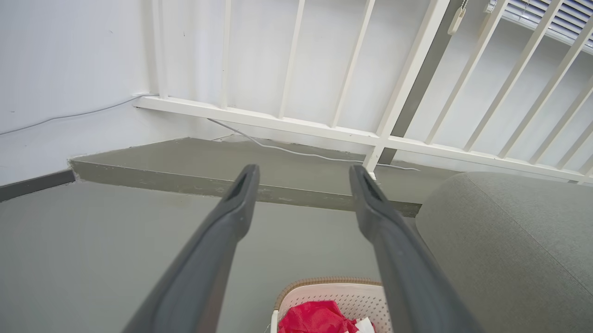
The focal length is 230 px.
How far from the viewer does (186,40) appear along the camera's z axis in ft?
2.350

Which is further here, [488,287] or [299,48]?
[299,48]

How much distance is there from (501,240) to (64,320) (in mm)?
874

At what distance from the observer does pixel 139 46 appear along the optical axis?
0.630m

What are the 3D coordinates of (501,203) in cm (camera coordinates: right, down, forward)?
(45.6, 10.1, 48.2)

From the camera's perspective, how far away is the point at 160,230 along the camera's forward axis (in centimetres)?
60.9

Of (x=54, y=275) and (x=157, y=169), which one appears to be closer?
(x=54, y=275)

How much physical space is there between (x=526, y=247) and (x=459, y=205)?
159mm

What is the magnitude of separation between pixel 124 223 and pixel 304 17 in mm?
886

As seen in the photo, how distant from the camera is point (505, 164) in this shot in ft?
3.029

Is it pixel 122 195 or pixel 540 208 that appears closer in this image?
pixel 540 208

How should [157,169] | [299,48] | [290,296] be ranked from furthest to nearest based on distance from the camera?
[299,48]
[157,169]
[290,296]

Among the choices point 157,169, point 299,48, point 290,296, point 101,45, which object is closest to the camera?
point 290,296

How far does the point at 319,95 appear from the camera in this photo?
0.993 m

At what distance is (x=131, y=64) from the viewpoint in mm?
638

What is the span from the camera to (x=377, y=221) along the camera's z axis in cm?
7.6

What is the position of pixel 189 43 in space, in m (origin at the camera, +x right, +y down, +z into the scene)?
(-0.348, -0.377, 0.728)

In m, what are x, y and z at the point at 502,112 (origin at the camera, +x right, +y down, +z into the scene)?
(0.871, -0.196, 0.914)

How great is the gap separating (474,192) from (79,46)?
1037 millimetres

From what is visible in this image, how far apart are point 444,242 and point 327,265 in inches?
12.14

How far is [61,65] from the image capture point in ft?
1.726

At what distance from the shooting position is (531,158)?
3.148 feet

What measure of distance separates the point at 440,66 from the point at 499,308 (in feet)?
2.880
